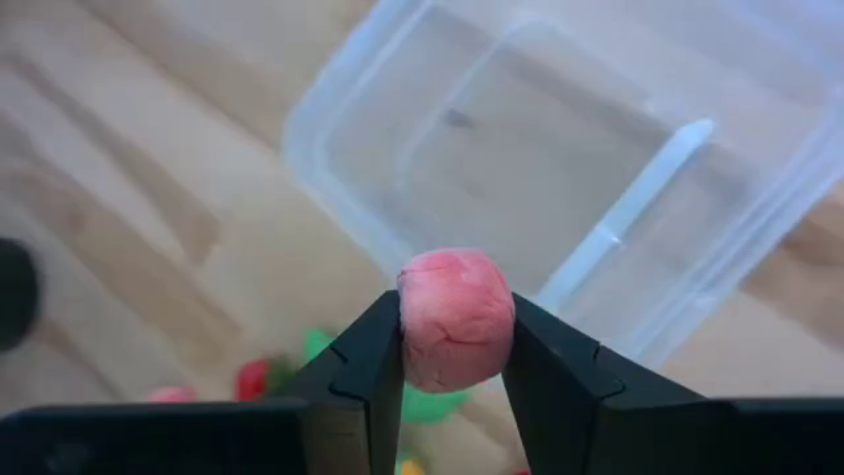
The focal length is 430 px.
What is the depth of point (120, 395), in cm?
27.1
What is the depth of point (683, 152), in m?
0.21
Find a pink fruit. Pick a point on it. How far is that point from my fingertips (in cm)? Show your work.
Where the fingertips would meet: pixel (463, 312), depth ≈ 10.9 cm
Pink fruit: pixel (454, 318), depth ≈ 8.5 cm
Ahead = object depth - fingertip depth = 8.5 - 10.9 = -2.4 cm
Right of the fingertips ≈ -0.4 cm
Down from the fingertips ≈ -0.3 cm
Distance = √(ahead² + right² + down²) = √((-2.4)² + (-0.4)² + (-0.3)²) = 2.5 cm
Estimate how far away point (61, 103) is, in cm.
29.6
